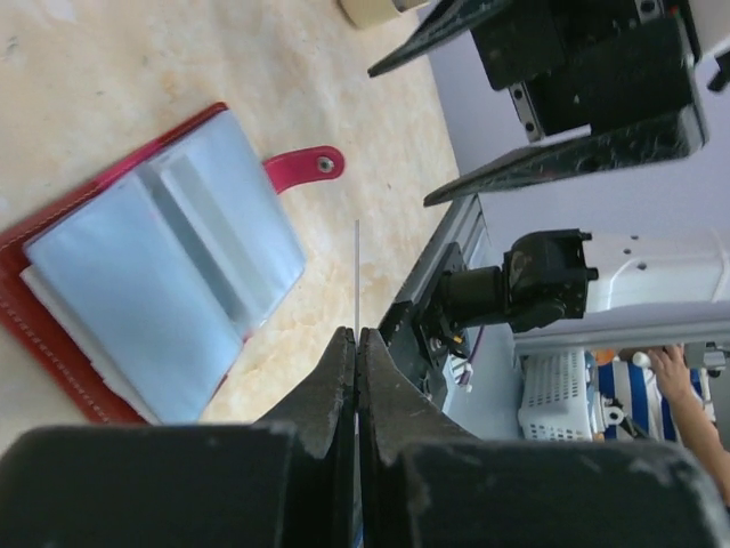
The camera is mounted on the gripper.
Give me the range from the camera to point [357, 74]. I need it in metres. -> 0.443 m
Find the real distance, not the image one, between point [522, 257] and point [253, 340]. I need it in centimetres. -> 31.2 cm
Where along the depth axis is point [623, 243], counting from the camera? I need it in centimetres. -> 45.8 cm
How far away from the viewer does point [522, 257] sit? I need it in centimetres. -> 48.3 cm
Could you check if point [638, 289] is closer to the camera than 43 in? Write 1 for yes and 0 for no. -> 1
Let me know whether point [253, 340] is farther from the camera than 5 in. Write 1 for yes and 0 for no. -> 1
